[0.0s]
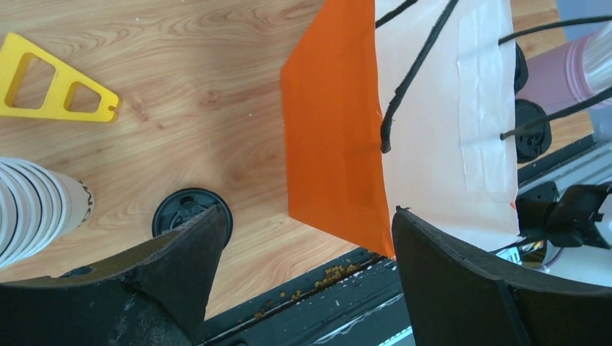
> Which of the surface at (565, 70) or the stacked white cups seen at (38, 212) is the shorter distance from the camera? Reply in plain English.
The stacked white cups seen at (38, 212).
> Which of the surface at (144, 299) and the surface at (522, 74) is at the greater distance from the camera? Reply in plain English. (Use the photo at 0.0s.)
The surface at (522, 74) is the farther one.
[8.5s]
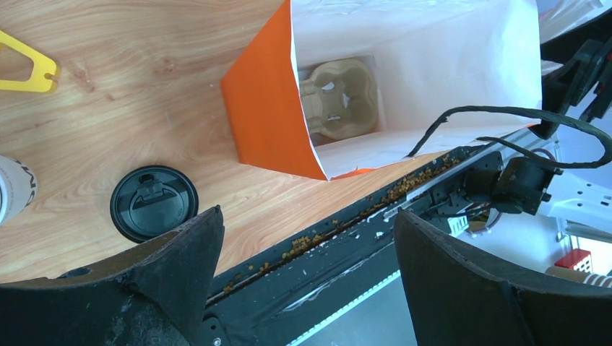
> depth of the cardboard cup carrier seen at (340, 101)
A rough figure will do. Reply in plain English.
That's 452 mm.
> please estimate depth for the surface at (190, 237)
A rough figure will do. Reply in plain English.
106 mm, roughly.
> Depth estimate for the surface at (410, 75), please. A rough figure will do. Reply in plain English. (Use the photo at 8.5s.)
Somewhere near 385 mm.
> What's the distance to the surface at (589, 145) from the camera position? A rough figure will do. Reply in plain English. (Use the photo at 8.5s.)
674 mm, roughly.
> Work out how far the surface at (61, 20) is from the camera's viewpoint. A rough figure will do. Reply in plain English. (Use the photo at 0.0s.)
379 mm or so.
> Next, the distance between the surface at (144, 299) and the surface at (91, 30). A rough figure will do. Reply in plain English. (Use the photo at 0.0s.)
That's roughly 436 mm.
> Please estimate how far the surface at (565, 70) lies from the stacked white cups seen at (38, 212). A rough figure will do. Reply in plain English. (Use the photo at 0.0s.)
Around 611 mm.
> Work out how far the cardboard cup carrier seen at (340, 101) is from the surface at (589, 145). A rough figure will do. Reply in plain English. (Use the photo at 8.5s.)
Straight line: 621 mm.
